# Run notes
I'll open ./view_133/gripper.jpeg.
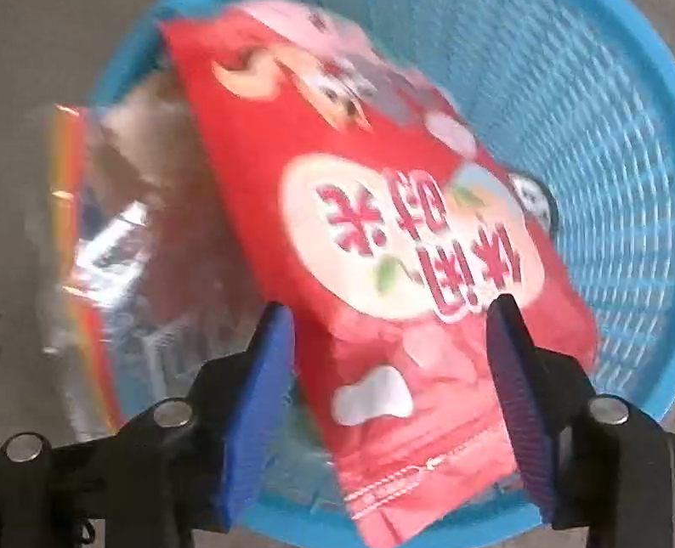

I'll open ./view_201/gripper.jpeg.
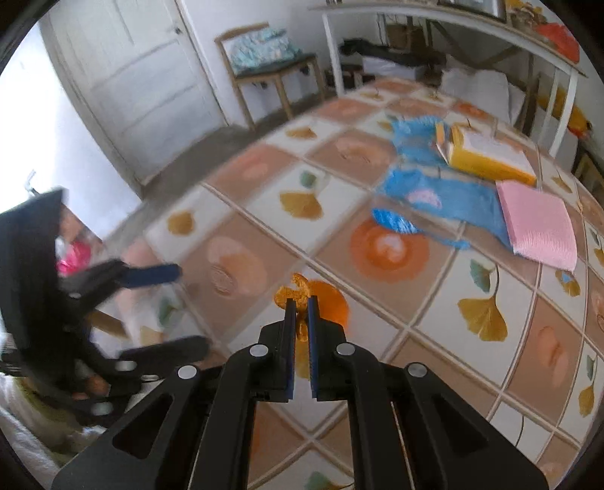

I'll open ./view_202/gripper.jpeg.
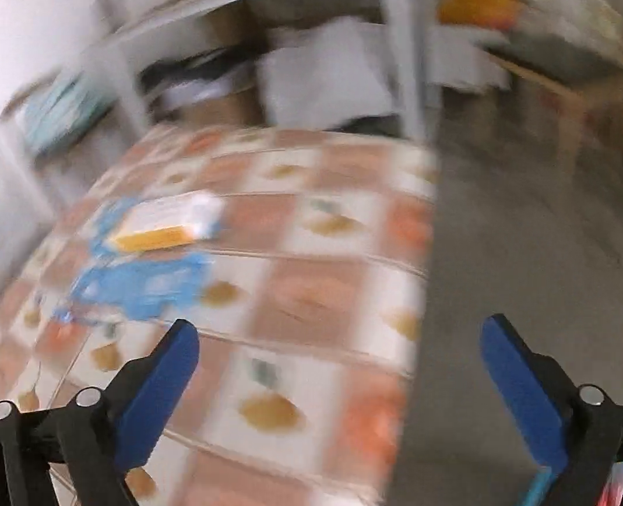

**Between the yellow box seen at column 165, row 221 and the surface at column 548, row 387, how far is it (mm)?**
approx. 411 millimetres

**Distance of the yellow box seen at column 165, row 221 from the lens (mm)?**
approx. 402 millimetres

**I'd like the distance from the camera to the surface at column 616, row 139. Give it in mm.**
approx. 819 millimetres

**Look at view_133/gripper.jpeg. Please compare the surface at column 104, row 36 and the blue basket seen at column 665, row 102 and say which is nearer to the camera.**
the blue basket seen at column 665, row 102

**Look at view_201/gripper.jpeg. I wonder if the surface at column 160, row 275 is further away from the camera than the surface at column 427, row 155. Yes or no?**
no

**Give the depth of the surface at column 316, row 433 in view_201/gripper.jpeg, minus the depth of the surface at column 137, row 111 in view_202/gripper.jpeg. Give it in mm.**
-1194 millimetres

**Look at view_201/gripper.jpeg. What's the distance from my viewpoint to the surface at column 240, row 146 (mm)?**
approx. 1330 millimetres

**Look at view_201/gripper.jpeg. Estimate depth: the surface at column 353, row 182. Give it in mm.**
approx. 234 millimetres

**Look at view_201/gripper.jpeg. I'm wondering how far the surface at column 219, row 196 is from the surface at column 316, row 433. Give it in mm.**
approx. 256 millimetres

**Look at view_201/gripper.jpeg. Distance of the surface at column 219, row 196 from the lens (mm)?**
approx. 261 millimetres

